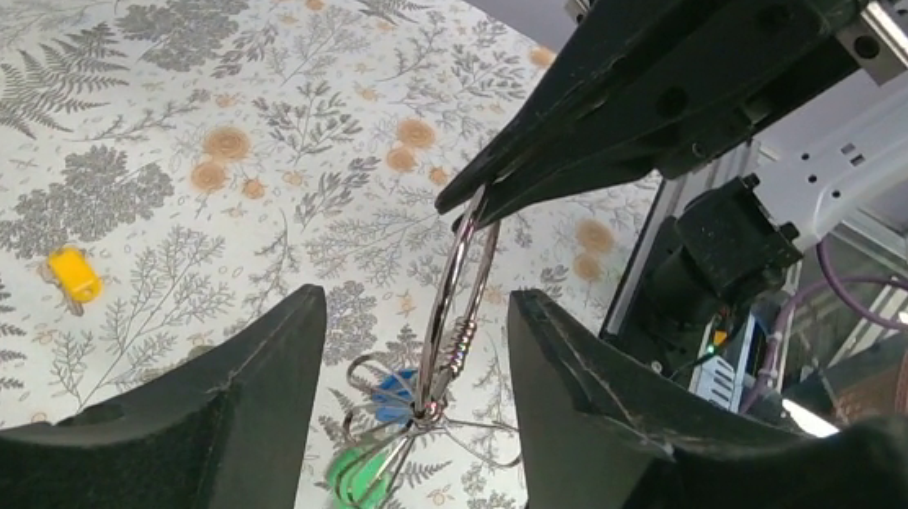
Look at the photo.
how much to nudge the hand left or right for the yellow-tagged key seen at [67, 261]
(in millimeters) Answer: left 259
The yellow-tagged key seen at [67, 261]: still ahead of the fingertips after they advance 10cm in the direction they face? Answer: Yep.
